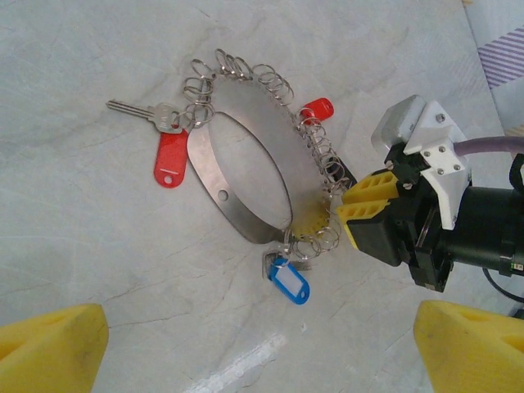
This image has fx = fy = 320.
Is the red tag seen at (317, 108) to your left, gripper-wise? No.
How far do I shift left or right to line up with the red-tagged key seen at (169, 155)? The lateral offset of the red-tagged key seen at (169, 155) from the gripper fingertips is 2.5 inches to the left.
Is the blue tag seen at (291, 282) to the gripper's left or to its right? To grasp the blue tag seen at (291, 282), the jaws have to slide right.
How far should the fingers shift up or down, in the wrist frame, to be in line with the red tag seen at (317, 108)? To bring the jaws onto the red tag seen at (317, 108) vertically in the wrist view, the gripper should travel 0.5 inches up.
Compute the distance along the gripper's forward axis from the finger tips to the blue tag seen at (291, 282). Looking down the gripper's axis, the fingertips are behind the blue tag seen at (291, 282) by 5.7 inches.
